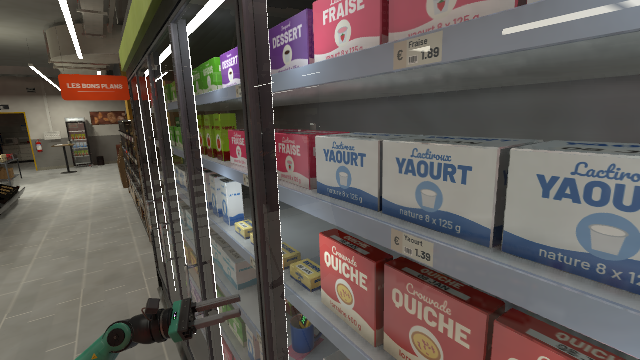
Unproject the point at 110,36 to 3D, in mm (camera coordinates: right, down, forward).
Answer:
(-3608, -2471, 5422)

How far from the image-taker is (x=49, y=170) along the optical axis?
39.380 feet

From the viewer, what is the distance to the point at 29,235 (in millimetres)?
5068

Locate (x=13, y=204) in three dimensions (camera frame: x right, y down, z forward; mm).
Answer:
(-6885, 550, 7072)

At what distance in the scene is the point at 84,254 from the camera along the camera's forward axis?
14.001 ft

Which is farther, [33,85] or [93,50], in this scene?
[33,85]

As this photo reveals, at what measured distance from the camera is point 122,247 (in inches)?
175.59

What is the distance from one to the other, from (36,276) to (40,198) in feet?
16.962

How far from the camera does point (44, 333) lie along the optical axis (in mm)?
2689

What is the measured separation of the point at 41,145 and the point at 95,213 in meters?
8.770

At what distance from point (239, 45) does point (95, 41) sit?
20.878 feet

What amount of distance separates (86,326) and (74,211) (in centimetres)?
466.0

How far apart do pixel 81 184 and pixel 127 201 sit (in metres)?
3.360

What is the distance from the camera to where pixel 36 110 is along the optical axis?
11.782 meters

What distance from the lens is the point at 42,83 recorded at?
1172.0cm

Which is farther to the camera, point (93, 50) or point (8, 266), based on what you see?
point (93, 50)

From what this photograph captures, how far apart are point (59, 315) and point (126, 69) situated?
235.1cm

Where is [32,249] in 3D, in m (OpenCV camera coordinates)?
(-4.107, 0.993, 4.498)

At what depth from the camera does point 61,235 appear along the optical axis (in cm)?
501.9

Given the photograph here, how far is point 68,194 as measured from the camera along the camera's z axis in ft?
25.833

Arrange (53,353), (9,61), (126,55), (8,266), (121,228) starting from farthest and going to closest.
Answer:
(9,61), (121,228), (8,266), (53,353), (126,55)

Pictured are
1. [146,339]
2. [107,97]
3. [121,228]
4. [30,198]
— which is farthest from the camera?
[30,198]

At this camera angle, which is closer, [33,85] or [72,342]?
[72,342]
